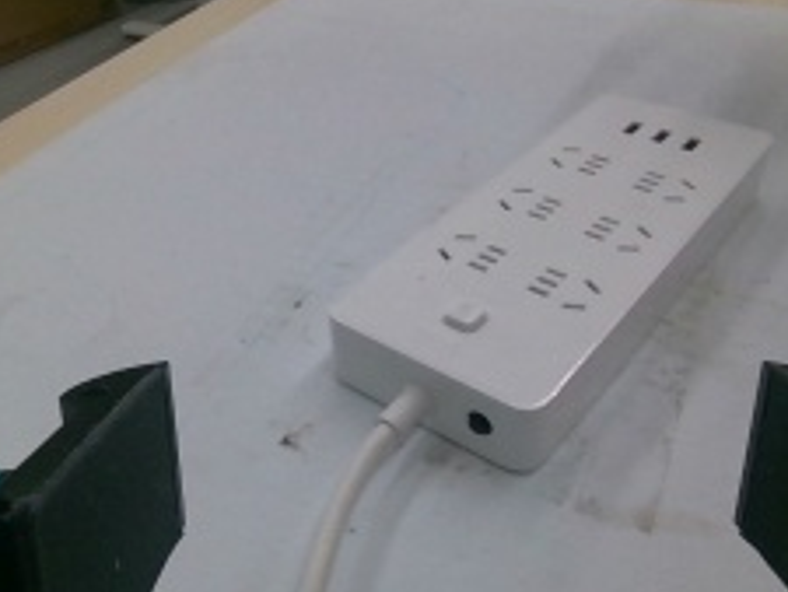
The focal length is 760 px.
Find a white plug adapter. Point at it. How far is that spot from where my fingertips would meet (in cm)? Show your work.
Where the fingertips would meet: at (457, 449), depth ≈ 11.4 cm
White plug adapter: at (502, 317), depth ≈ 25.8 cm
Forward = object depth - fingertip depth = 25.8 - 11.4 = 14.4 cm
Right of the fingertips ≈ 2.7 cm
Down from the fingertips ≈ -3.5 cm
Distance = √(forward² + right² + down²) = √(14.4² + 2.7² + (-3.5)²) = 15.1 cm
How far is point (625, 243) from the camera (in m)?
0.286
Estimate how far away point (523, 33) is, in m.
0.521
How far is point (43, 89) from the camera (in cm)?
229.8
